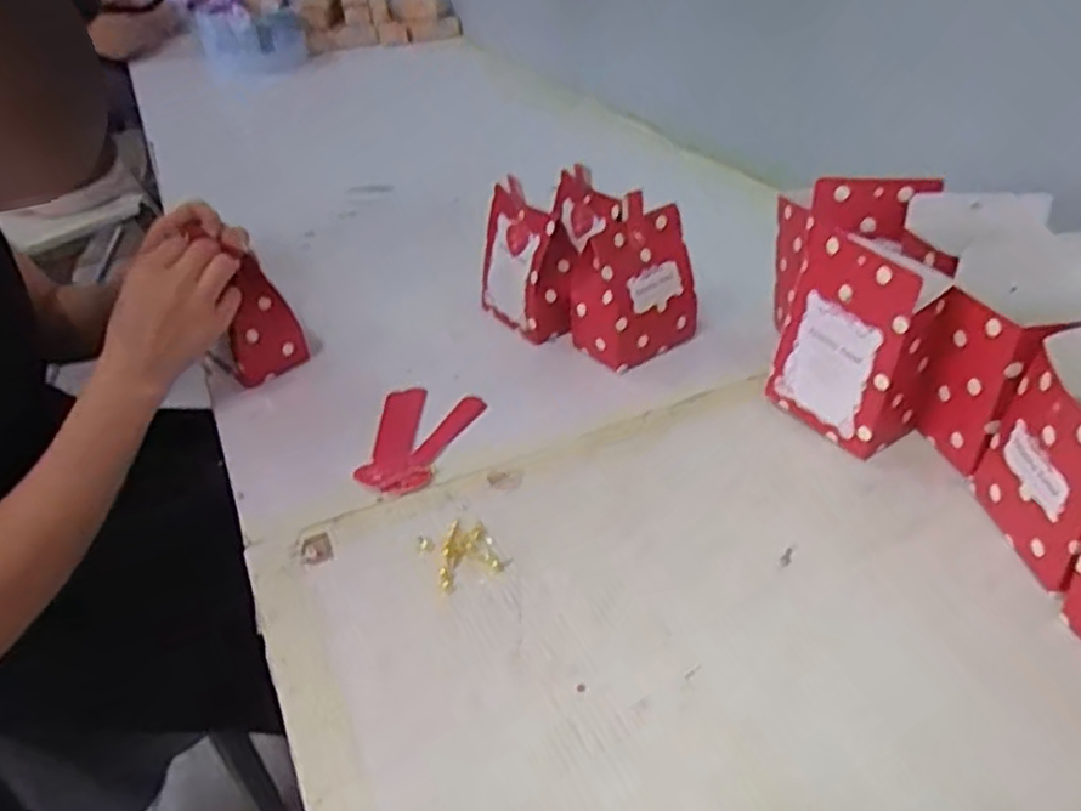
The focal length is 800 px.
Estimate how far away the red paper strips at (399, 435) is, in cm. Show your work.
Edge pixels: (425, 389), (380, 493)
Actual size ≈ 9.0 cm
Apparent size = √((425 - 380)² + (493 - 389)²) = 113 px
Depth = focal length × actual size / apparent size = 800 × 9.0 / 113 = 63.7 cm
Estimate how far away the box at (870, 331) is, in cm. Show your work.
Edge pixels: (886, 247), (830, 441)
Actual size ≈ 14.5 cm
Apparent size = √((886 - 830)² + (441 - 247)²) = 202 px
Depth = focal length × actual size / apparent size = 800 × 14.5 / 202 = 57.4 cm
